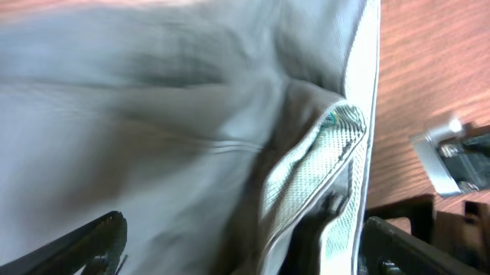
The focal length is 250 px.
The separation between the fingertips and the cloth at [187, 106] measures 4 inches.
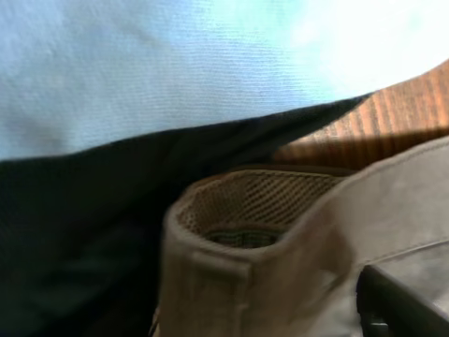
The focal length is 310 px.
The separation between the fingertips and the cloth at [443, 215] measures 3 inches.
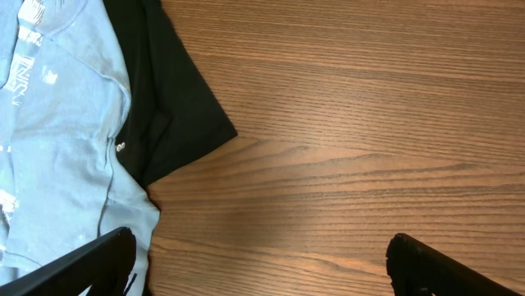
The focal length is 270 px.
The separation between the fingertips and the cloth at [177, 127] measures 9 inches.
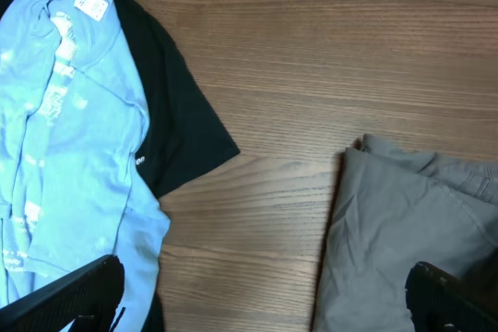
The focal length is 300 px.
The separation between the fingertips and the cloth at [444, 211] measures 12 inches.
